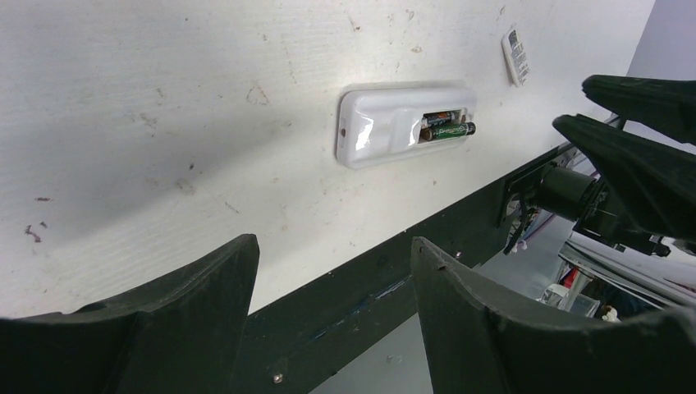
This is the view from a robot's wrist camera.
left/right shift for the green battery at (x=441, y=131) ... Right by 0.073 metres.
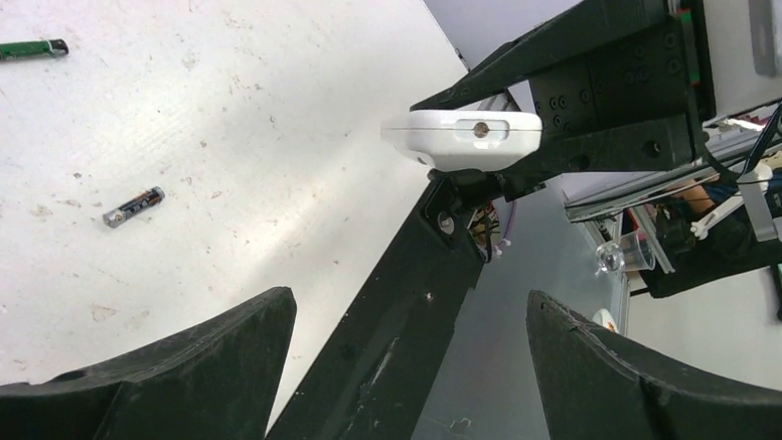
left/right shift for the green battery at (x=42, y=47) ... Left by 0.254 metres.
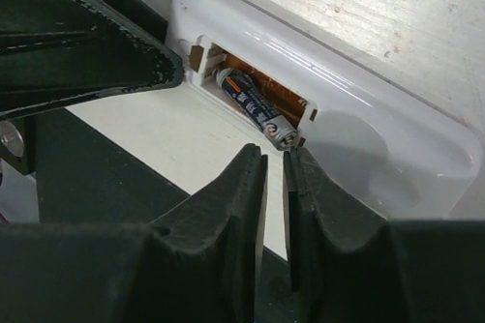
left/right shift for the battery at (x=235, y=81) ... Left by 0.015 metres.
